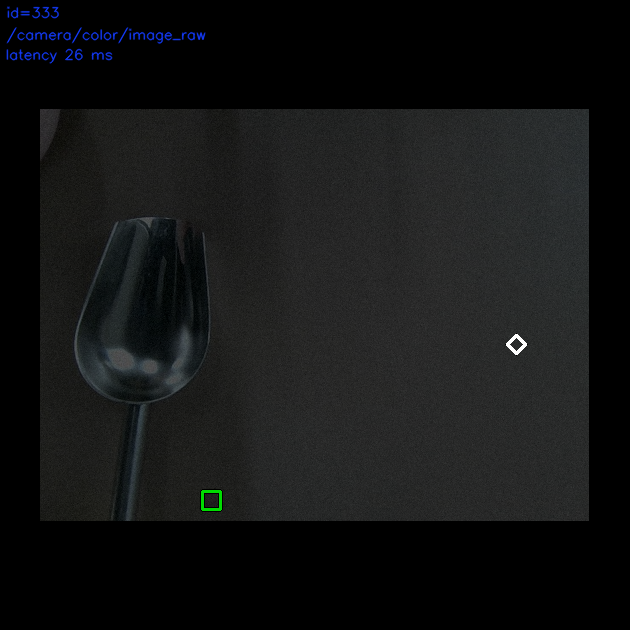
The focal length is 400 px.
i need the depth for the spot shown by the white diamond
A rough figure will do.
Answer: About 338 mm.
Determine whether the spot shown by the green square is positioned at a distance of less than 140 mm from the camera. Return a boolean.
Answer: False
